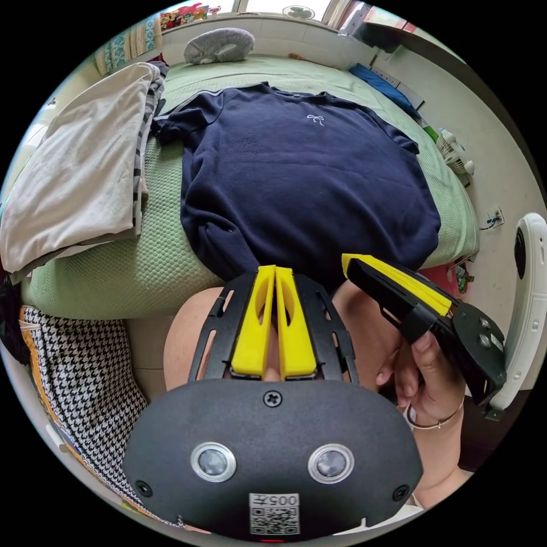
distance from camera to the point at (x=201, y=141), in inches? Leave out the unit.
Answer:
8.6
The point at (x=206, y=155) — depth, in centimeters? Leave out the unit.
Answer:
19.6
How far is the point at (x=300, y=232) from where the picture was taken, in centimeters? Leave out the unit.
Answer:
23.8
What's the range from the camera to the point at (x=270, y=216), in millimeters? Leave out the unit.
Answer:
230
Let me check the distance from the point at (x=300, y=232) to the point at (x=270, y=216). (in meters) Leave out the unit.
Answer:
0.051
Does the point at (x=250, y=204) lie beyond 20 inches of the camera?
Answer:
No.
